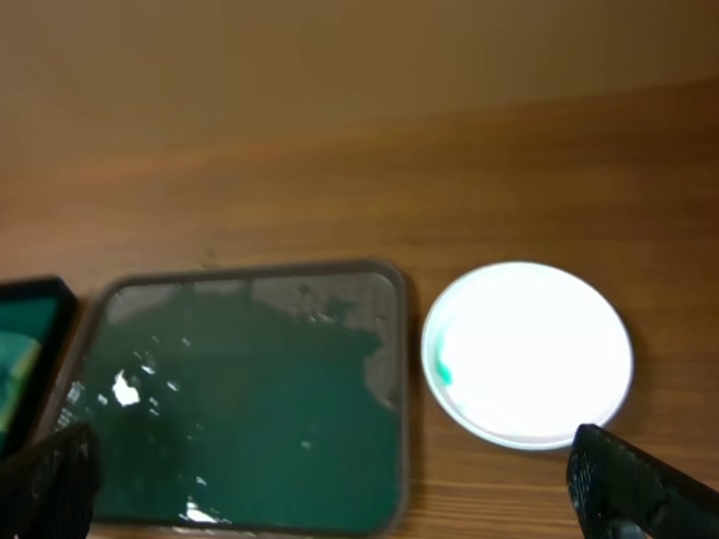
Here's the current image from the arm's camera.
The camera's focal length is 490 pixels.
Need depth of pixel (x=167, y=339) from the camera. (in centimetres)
57.3 centimetres
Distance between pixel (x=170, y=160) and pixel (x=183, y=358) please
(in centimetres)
37.0 centimetres
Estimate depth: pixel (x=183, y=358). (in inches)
21.8 inches
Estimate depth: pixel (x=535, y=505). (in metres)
0.413 metres
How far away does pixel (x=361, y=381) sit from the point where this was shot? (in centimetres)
50.1 centimetres
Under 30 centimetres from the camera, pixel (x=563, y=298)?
No
